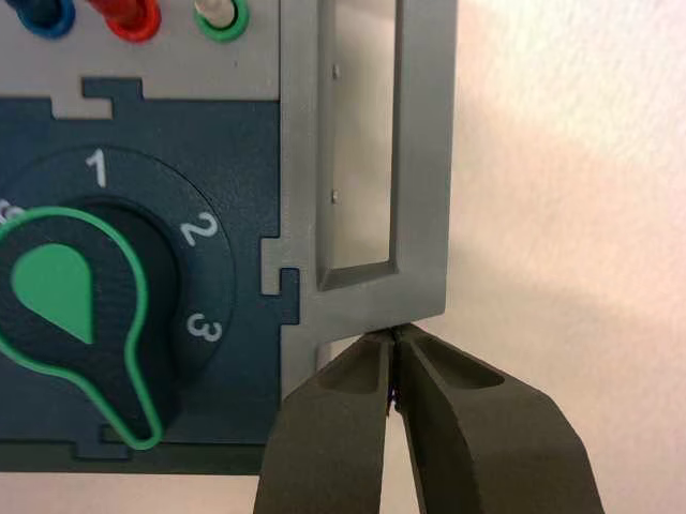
**Looking at this photo, what's the depth of the spot at (238, 260)?**
128 millimeters

**Is the spot at (303, 295) further away from the camera than the spot at (581, 54)?**
no

**Estimate depth: the spot at (213, 332).**
131 millimeters

**the depth at the spot at (520, 308)?**
223 millimeters

